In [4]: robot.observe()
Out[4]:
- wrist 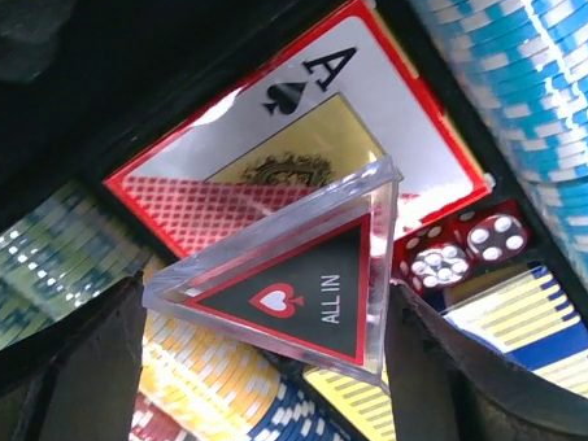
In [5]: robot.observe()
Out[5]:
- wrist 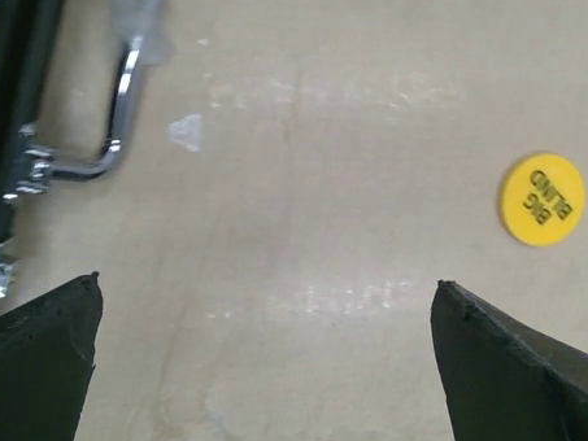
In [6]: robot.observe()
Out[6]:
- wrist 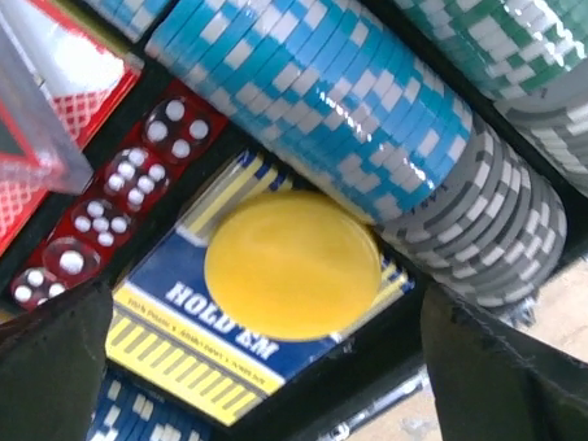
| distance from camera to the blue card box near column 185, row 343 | 7.2 inches |
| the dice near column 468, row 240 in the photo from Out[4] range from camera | 6.5 inches |
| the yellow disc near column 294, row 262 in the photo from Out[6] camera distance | 6.0 inches |
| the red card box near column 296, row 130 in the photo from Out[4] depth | 5.8 inches |
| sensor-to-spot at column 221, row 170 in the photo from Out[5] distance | 10.4 inches |
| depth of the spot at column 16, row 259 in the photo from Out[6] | 6.7 inches |
